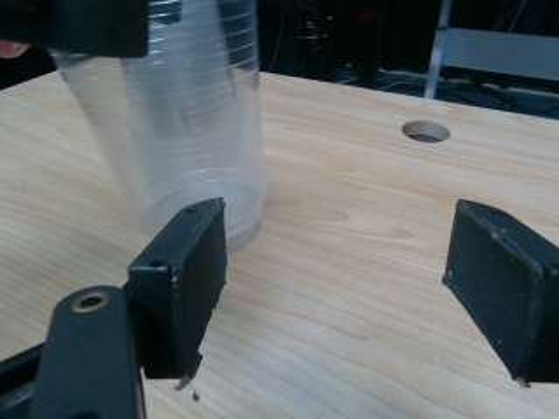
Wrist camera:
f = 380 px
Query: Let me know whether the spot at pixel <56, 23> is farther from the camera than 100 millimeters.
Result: no
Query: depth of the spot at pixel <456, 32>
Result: 1452 millimeters
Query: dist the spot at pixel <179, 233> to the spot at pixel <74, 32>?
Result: 46 millimeters
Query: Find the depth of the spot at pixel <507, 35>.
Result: 1363 millimeters
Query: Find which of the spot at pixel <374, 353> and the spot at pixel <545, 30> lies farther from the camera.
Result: the spot at pixel <545, 30>
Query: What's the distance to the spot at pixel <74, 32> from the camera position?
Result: 79 millimeters
